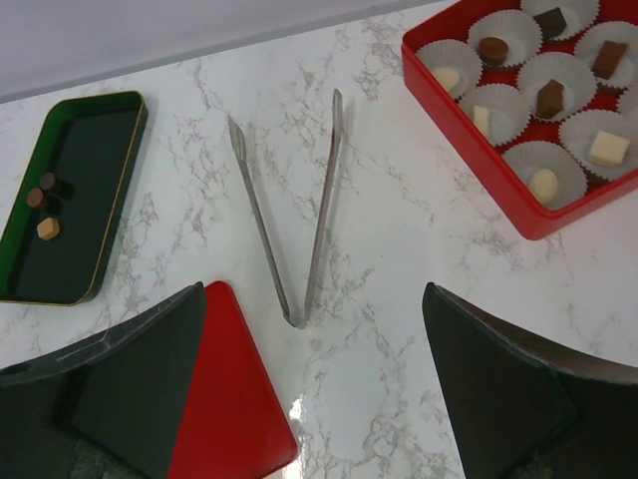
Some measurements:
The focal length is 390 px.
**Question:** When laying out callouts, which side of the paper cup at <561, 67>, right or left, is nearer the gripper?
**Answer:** left

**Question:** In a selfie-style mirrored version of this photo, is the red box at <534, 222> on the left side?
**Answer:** yes

